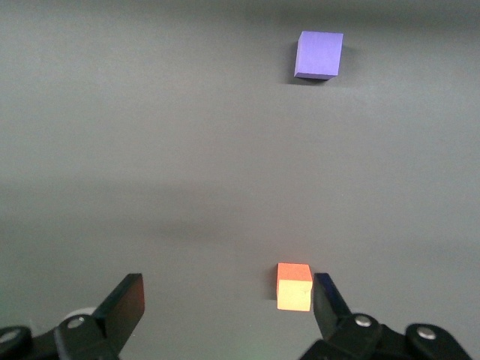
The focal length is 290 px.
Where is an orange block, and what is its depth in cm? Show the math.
Pixel: (294, 279)
Endpoints: (293, 309), (295, 264)
Size in pixels = √((295 − 293)² + (309 − 264)²) = 45 px
Real size ≈ 8.3 cm
Depth = focal length × real size / size in pixels = 290 × 8.3 / 45 = 53.5 cm
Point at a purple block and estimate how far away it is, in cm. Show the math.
Pixel: (319, 50)
Endpoints: (297, 52), (340, 57)
Size in pixels = √((340 − 297)² + (57 − 52)²) = 43 px
Real size ≈ 6.4 cm
Depth = focal length × real size / size in pixels = 290 × 6.4 / 43 = 43.2 cm
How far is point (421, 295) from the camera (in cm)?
56.9
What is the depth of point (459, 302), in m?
0.564
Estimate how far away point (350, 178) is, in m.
0.532
